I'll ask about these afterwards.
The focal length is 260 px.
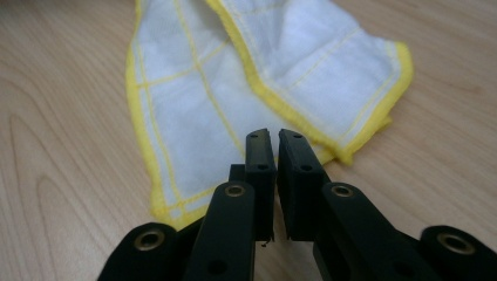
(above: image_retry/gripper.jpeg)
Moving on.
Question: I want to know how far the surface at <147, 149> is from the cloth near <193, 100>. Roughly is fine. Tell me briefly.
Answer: About 0.04 meters, straight-line.

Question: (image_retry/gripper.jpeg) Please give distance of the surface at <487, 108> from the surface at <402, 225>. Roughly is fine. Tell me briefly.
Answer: Looks like 0.10 meters.

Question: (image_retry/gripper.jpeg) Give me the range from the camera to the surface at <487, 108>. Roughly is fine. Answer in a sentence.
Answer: The surface at <487, 108> sits about 0.15 meters away.

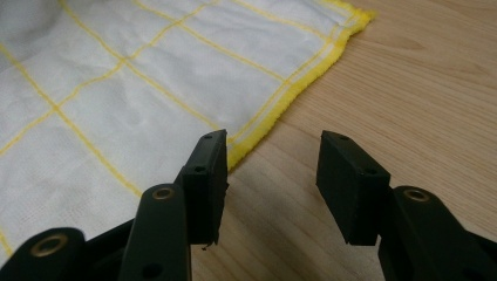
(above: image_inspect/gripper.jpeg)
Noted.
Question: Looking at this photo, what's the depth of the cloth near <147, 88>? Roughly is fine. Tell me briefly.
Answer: Around 0.15 meters.

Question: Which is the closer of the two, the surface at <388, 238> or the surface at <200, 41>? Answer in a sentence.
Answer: The closer one is the surface at <388, 238>.

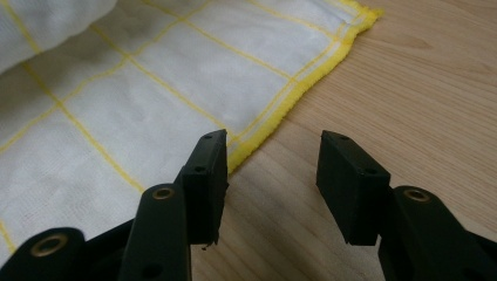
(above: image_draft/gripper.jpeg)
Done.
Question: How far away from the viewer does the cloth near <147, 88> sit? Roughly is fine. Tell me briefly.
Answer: Roughly 0.14 meters.

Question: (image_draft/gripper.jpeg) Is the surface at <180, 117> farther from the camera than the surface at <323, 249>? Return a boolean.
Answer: true

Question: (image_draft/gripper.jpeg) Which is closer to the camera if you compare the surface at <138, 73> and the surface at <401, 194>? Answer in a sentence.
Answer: I'd say the surface at <401, 194>.

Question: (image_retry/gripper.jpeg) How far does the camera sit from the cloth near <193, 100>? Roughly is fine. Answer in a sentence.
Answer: I'd say 0.14 meters.

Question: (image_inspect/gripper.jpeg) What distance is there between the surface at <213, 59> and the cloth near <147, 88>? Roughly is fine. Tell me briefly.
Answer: About 0.04 meters, straight-line.

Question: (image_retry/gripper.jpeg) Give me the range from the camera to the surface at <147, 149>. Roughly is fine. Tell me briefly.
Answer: Maybe 0.12 meters.

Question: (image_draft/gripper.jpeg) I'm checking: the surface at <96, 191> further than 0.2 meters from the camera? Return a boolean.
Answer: false

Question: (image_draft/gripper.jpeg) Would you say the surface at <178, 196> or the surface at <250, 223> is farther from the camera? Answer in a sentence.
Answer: It would be the surface at <250, 223>.

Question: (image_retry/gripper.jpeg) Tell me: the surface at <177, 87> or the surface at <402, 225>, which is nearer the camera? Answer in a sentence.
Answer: That's the surface at <402, 225>.

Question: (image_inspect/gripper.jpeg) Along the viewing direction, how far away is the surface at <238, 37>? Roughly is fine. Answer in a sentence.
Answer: That's 0.17 meters.

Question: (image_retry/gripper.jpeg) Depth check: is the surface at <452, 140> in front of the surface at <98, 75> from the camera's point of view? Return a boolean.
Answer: true

